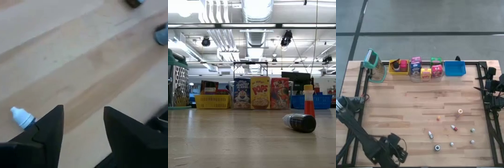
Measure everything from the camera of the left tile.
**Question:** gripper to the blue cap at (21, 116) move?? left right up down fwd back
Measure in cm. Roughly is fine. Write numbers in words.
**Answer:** Six centimetres to the left; three centimetres down; five centimetres forward

